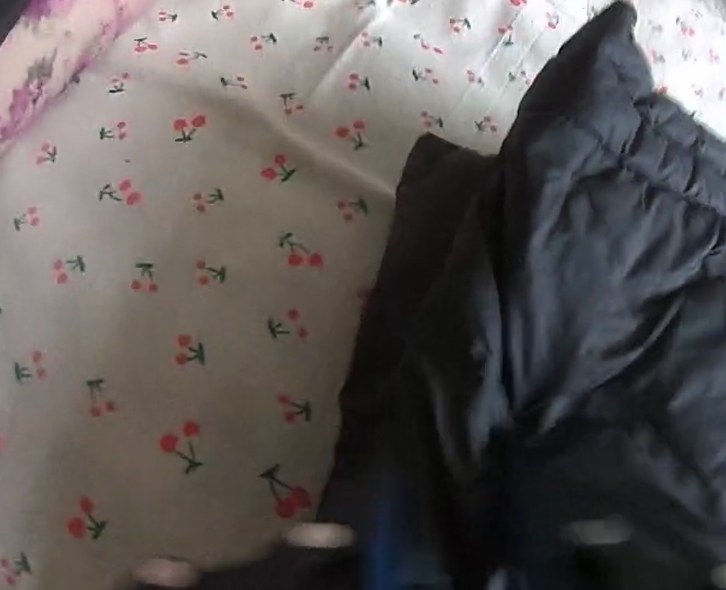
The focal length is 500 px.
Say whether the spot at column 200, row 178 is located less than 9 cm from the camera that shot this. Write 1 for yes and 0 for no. 0
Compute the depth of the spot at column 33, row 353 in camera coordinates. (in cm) Approx. 15 cm.
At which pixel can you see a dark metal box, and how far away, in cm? No dark metal box in this image.
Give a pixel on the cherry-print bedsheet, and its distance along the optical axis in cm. column 145, row 257, 17 cm
